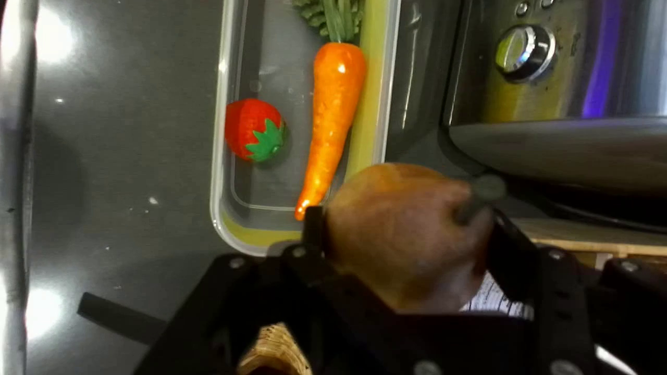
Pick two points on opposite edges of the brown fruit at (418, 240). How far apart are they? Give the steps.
True size ≈ 5.7 cm
Opposite edges: (326, 224), (486, 252)
Size in the image = √((486 - 326)² + (252 - 224)²) = 162 px
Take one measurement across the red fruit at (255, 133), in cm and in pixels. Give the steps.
True size ≈ 4.4 cm
Opposite edges: (255, 99), (255, 162)
Size in the image = 162 - 99 = 63 px
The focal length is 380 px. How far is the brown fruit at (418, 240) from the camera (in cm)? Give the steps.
Distance from the camera = focal length · true size / size in the image = 380 · 5.7 / 162 = 13.4 cm
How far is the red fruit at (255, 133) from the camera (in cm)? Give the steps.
Distance from the camera = focal length · true size / size in the image = 380 · 4.4 / 63 = 26.5 cm
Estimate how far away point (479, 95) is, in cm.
29.1
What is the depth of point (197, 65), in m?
0.286
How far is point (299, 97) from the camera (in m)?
0.310
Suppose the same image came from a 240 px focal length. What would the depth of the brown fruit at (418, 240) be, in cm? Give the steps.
Distance from the camera = focal length · true size / size in the image = 240 · 5.7 / 162 = 8.4 cm
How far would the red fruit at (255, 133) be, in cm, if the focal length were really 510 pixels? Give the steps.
Distance from the camera = focal length · true size / size in the image = 510 · 4.4 / 63 = 35.6 cm
